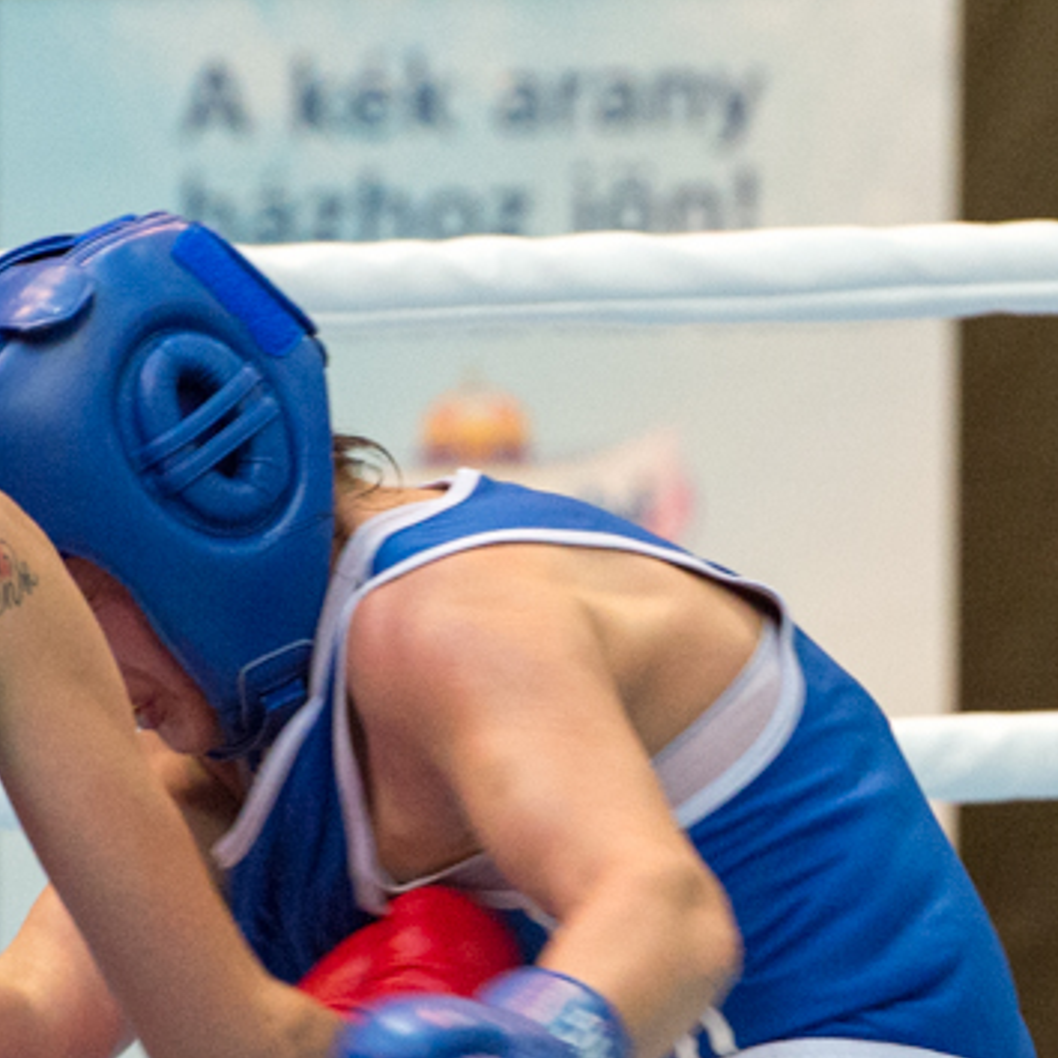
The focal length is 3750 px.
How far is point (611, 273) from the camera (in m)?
2.480
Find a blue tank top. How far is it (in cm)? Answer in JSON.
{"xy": [763, 832], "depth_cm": 203.1}
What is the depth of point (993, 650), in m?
3.932
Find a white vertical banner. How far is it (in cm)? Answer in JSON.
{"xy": [557, 156], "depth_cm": 371.8}
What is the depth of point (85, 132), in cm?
374.5
